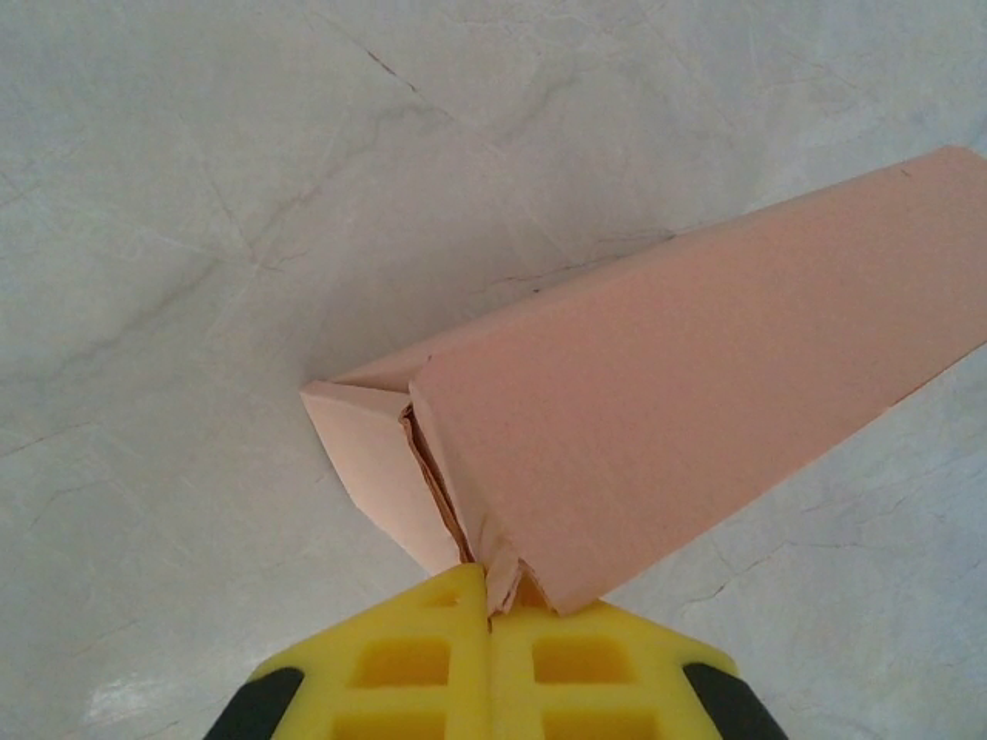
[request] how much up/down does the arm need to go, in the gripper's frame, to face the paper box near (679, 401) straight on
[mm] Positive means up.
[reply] 28
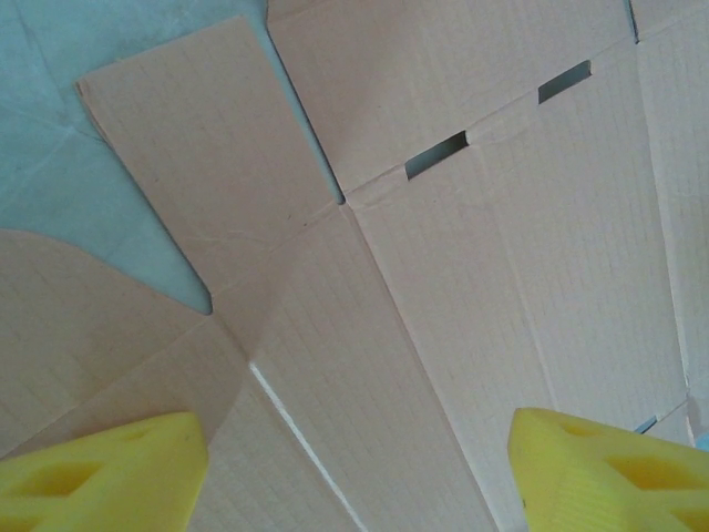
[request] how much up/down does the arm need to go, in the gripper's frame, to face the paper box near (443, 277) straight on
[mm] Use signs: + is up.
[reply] 15
